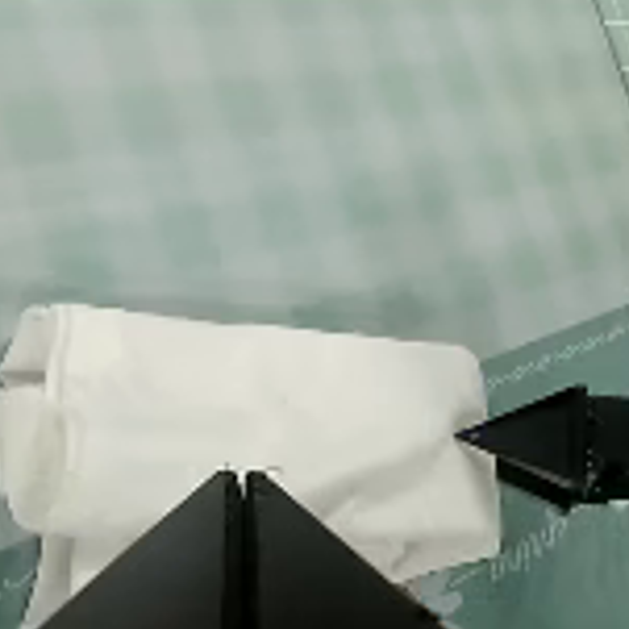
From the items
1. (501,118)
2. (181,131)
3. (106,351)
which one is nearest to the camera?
(106,351)

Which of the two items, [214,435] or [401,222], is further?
[401,222]

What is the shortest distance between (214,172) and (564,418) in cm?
25.6

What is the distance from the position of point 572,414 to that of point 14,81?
358mm

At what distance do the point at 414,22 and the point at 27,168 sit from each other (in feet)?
1.208

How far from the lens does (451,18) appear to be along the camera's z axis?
0.819 m

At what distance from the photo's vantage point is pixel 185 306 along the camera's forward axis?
58.5 cm

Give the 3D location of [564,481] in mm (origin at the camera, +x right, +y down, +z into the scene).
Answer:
(133, 89, 538)

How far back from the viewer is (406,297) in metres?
0.701

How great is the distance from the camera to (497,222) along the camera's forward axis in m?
0.785

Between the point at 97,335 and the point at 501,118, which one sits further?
the point at 501,118

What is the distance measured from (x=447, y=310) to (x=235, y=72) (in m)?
0.224

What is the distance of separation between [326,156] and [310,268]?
88 mm

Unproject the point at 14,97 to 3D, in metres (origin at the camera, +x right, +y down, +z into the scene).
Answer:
(-0.166, -0.120, 0.551)

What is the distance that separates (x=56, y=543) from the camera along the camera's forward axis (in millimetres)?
487

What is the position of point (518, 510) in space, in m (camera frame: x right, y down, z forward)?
(0.144, 0.139, 0.713)

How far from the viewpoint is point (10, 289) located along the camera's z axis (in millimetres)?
519

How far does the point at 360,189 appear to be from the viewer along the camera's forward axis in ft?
2.301

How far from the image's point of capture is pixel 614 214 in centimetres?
88.7

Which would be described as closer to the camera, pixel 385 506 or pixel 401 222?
pixel 385 506

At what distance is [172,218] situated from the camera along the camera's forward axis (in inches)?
23.48

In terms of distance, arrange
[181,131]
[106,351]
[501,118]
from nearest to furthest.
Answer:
[106,351]
[181,131]
[501,118]

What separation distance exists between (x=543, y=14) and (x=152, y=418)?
1.954 ft
